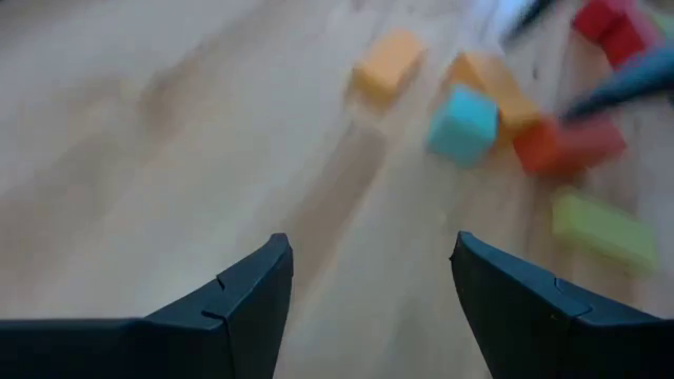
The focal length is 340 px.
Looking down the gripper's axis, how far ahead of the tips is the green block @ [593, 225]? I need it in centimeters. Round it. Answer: 9 centimeters
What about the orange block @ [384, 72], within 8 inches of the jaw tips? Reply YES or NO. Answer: YES
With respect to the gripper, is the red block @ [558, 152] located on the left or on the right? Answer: Right
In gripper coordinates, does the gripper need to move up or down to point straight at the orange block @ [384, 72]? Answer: Up
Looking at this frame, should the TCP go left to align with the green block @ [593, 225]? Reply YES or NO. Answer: NO
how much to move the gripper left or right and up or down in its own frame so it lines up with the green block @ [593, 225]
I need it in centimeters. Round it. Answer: 14 centimeters right / 3 centimeters down
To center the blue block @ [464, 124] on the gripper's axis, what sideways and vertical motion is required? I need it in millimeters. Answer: 60 millimeters right / 26 millimeters up
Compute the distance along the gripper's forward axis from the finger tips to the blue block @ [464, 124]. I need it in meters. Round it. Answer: 0.10 meters
